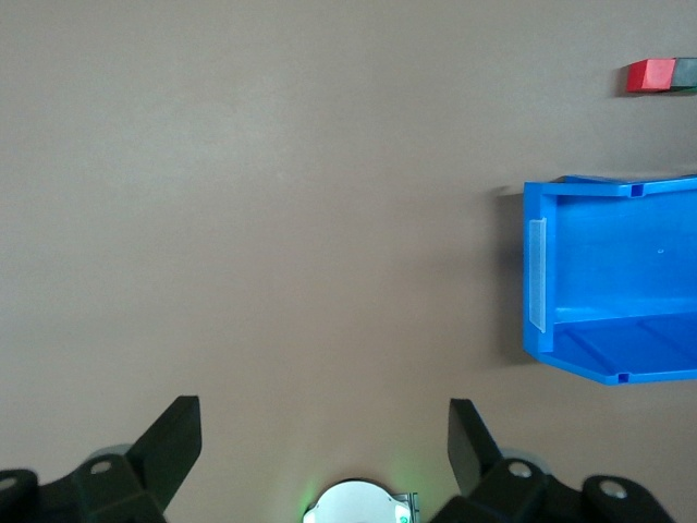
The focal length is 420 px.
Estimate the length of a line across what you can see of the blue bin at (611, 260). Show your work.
Real span: about 24.4 cm
Edge pixels: (610, 180), (610, 384)
Span in the image = 384 - 180 = 204 px
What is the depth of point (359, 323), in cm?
63.6
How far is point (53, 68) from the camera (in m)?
0.559
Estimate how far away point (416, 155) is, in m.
0.575
